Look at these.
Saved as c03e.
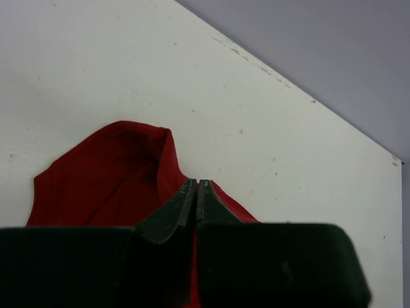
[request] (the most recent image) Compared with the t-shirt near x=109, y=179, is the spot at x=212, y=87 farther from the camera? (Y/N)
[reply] Y
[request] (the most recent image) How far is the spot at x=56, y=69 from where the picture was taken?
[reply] 0.296 m
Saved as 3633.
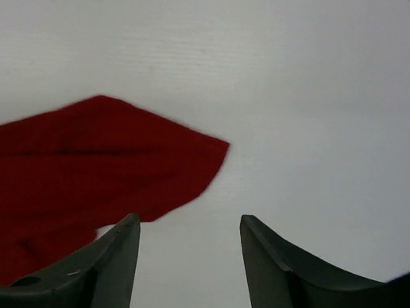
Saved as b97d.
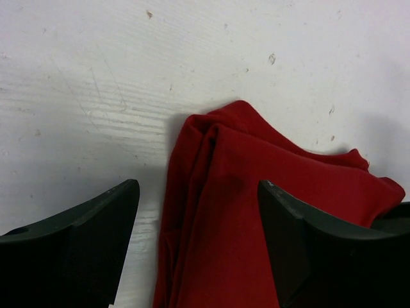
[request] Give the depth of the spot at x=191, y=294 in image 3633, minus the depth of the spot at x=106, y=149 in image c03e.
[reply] 0.073 m
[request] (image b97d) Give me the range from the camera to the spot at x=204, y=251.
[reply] 0.158 m
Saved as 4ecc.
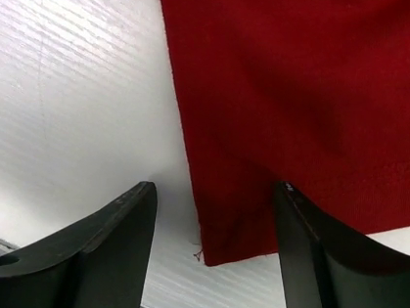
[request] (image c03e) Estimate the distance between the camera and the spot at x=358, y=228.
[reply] 0.603 m
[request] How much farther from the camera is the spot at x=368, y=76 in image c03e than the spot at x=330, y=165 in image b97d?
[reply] 0.257 m
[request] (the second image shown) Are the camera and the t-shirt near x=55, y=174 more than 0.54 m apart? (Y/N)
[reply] N
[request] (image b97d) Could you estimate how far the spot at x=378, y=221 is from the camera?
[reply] 0.266 m
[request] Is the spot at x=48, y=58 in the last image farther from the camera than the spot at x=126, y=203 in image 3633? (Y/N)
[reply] N
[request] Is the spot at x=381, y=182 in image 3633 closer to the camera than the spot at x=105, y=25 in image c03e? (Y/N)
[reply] N
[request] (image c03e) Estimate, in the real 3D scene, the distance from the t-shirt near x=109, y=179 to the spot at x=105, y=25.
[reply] 0.208 m
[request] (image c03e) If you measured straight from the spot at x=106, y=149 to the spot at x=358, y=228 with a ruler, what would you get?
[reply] 0.604 m
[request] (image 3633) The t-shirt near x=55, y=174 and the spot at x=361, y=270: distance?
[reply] 0.402 m
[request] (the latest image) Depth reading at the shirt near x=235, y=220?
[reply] 0.151 m
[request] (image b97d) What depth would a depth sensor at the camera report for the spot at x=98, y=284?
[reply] 0.097 m
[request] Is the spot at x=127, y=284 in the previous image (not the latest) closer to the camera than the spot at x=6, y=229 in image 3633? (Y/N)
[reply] Y
